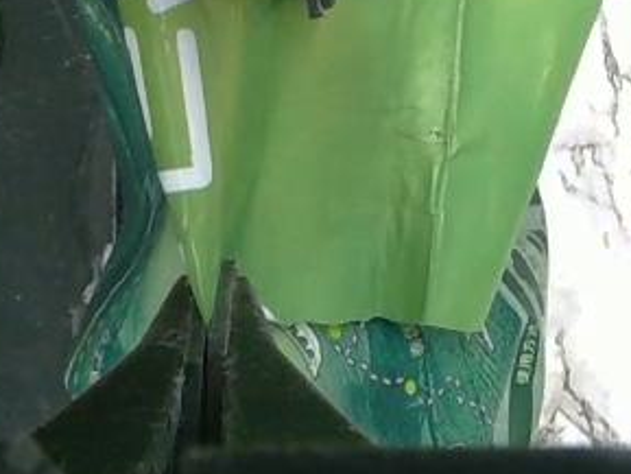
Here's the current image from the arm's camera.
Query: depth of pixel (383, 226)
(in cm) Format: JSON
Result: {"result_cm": 16.9}
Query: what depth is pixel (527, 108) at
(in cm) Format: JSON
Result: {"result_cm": 17.3}
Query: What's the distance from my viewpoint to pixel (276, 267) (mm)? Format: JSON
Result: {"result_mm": 160}
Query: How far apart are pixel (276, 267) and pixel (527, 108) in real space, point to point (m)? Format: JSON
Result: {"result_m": 0.060}
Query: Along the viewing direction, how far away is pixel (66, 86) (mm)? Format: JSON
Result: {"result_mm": 327}
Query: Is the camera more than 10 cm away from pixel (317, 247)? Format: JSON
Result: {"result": true}
